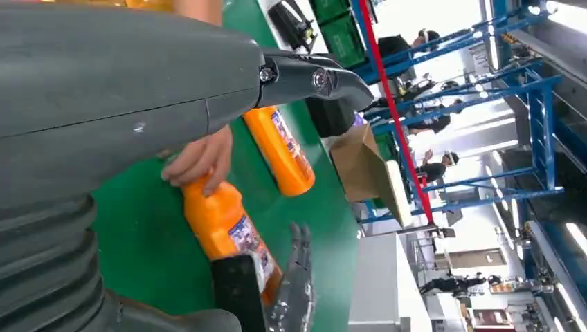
point (284,254) rearward offset from point (107,270) - 30.6 cm
point (296,45) rearward offset from point (113,283) - 56.3 cm
point (284,247) rearward offset from point (226,207) - 22.6 cm
distance camera to point (210,203) - 39.3 cm
spatial distance point (210,203) to point (284,247) - 28.0 cm
point (226,207) → point (113,283) length - 15.2 cm
